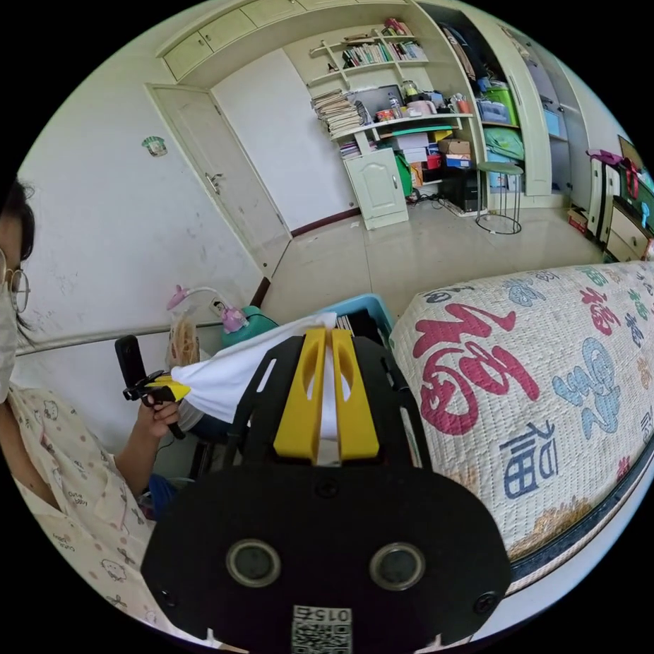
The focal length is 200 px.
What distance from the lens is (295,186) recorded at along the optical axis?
9.084 feet

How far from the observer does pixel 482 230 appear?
1727mm

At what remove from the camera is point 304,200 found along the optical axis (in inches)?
115.82

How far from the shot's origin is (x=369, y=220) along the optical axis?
2.50m

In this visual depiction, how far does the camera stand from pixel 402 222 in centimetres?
239.6

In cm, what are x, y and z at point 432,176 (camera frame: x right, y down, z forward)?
(157.9, -227.2, 225.3)

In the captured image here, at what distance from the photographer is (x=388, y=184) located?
2.11 metres

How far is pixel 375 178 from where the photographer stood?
6.828 ft

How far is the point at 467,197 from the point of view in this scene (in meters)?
1.89

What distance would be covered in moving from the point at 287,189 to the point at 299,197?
24.9 cm

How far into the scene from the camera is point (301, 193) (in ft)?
9.38

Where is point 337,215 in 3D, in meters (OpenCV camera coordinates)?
(0.180, -1.933, 3.149)

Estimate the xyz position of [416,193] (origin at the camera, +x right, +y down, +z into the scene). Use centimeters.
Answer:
(140.1, -210.0, 256.4)
